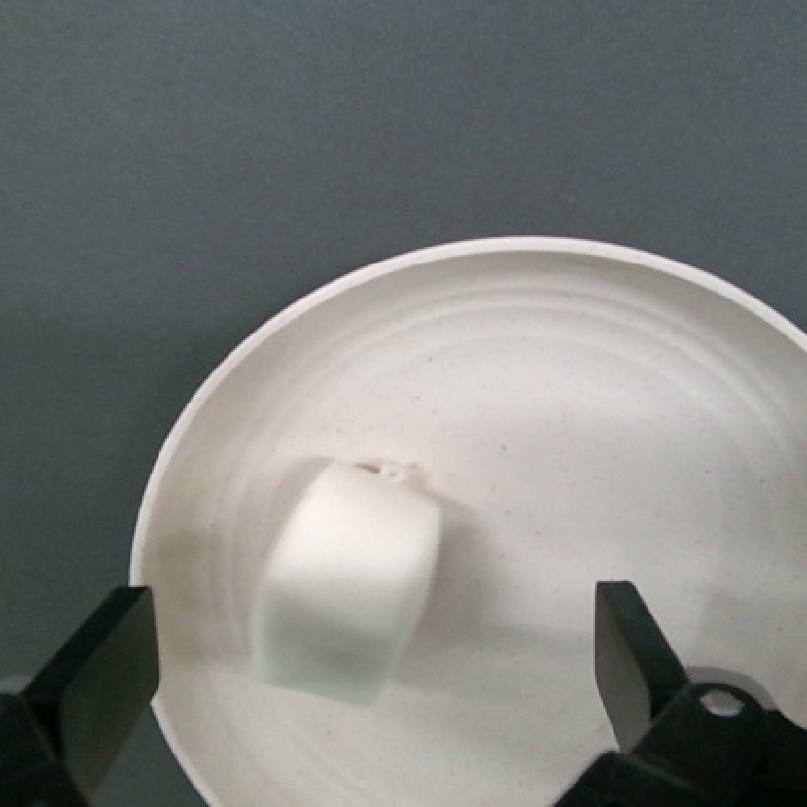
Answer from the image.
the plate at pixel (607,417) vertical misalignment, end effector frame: up by 1.6 inches
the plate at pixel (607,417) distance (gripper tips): 3.2 inches
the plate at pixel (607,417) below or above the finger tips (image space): above
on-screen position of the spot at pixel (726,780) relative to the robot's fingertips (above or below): below
